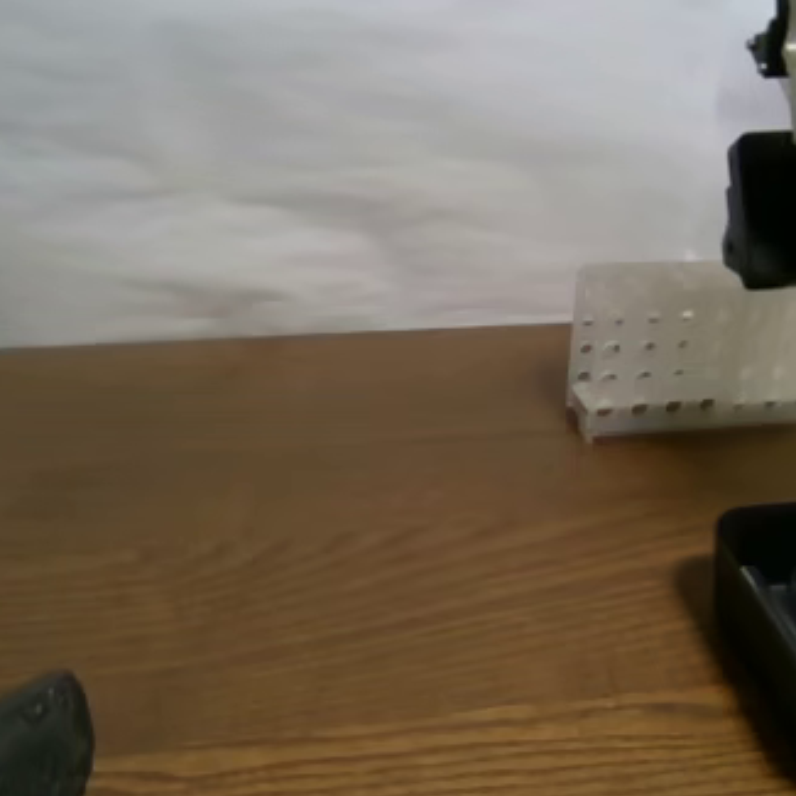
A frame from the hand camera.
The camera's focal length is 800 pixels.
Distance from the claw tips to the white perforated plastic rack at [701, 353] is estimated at 40.8 centimeters.
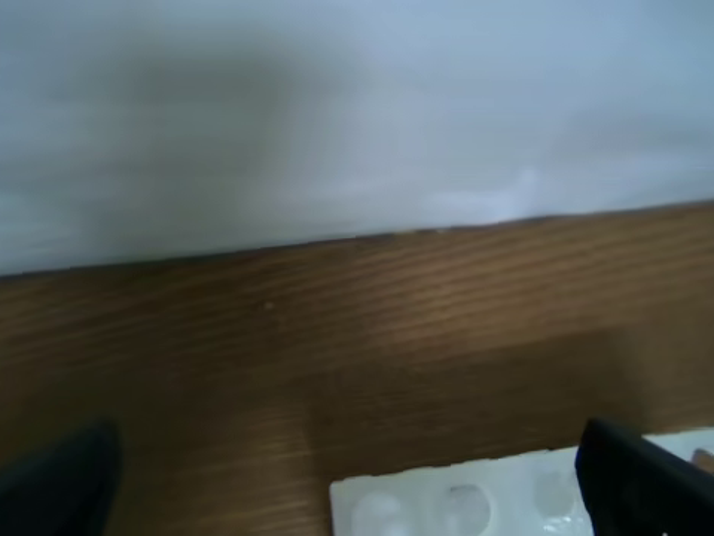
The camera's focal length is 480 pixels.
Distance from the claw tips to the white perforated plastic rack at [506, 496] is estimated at 9.9 centimeters.
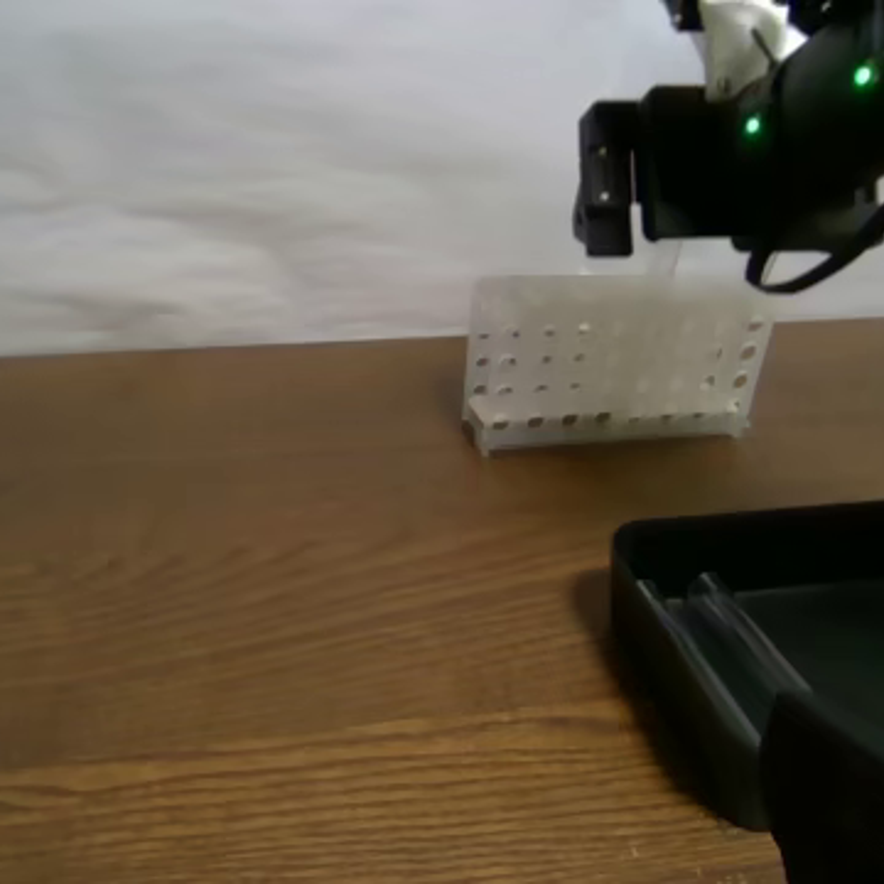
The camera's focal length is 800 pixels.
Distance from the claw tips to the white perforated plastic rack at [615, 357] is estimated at 41.0 centimeters.
